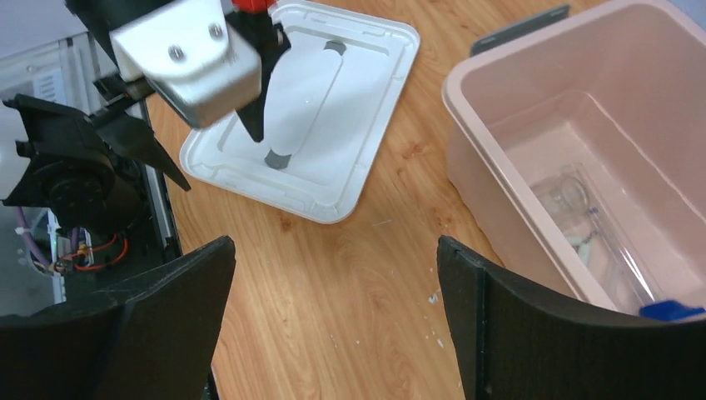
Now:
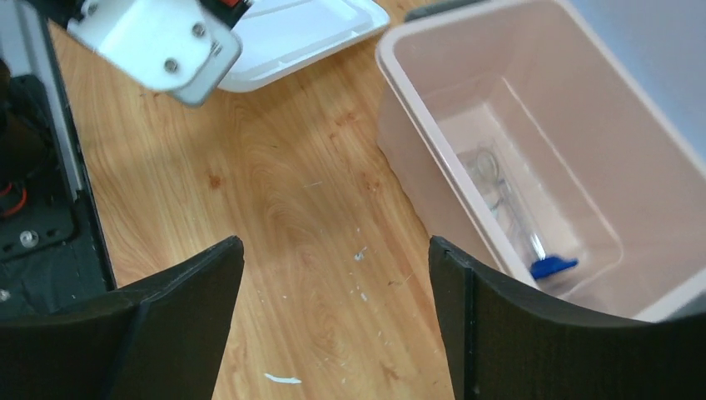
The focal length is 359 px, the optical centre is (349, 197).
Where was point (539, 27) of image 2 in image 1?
[632, 36]
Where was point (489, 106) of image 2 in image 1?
[573, 126]
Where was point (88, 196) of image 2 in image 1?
[176, 242]
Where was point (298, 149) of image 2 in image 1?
[365, 187]
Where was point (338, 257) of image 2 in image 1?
[411, 300]
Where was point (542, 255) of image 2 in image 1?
[651, 297]
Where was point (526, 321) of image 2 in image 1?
on the gripper
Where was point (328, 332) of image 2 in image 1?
[404, 382]
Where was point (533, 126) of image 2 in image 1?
[629, 146]
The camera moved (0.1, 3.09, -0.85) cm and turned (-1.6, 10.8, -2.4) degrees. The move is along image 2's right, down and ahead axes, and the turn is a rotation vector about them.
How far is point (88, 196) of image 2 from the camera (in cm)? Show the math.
Same point in image 1: (176, 242)
Lens distortion: small
With the camera's turn undone = (176, 242) rotated by (1.6, -10.8, 2.4) degrees = (82, 227)
Shift in y = 227 - 196 = 31 px
Pixels from centre = 227 - 197 = 30 px
Depth = (focal length × move down - pixels from centre × move ahead) / shift = (359 × 3.09 - 30 × (-0.85)) / 31 = (1109.31 - (-25.5)) / 31 = 1134.81 / 31 = 36.6 cm
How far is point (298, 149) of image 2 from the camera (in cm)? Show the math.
Same point in image 1: (365, 187)
Lens distortion: small
With the camera's turn undone = (365, 187) rotated by (1.6, -10.8, 2.4) degrees = (298, 176)
Shift in y = 176 - 149 = 27 px
Pixels from centre = 176 - 197 = -21 px
Depth = (focal length × move down - pixels from centre × move ahead) / shift = (359 × 3.09 - (-21) × (-0.85)) / 27 = (1109.31 - 17.85) / 27 = 1091.46 / 27 = 40.4 cm
